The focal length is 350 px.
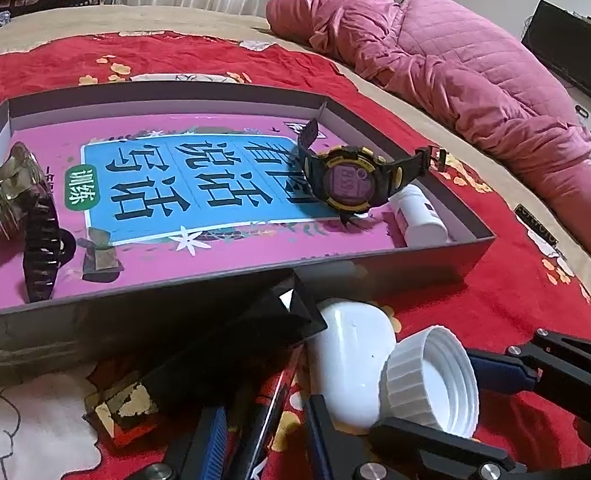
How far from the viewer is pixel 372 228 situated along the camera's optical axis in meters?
0.217

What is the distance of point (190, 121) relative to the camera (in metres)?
0.269

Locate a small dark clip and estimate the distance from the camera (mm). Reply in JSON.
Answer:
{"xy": [41, 252], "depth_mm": 107}

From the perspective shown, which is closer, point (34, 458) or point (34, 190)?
point (34, 458)

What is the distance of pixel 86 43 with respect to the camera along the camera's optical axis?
425mm

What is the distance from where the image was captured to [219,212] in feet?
0.592

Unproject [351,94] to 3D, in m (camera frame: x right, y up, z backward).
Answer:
(0.090, 0.236, -0.519)

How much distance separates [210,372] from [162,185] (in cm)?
12.4

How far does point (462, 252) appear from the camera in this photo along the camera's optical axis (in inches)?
7.47

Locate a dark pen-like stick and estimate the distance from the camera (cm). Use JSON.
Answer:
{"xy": [254, 447], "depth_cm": 8.8}

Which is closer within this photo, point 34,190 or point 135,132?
point 34,190

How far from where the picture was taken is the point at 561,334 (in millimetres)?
143

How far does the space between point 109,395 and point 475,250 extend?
8.32 inches

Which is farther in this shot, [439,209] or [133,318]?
[439,209]

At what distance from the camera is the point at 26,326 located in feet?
0.254

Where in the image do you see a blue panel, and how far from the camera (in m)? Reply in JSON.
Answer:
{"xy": [169, 175], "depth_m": 0.196}

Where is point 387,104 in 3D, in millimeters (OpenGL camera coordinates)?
(185, 279, -650)

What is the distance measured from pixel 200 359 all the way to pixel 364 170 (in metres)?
0.142

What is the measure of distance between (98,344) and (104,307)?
20mm

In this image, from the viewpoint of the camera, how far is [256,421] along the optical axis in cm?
9.5
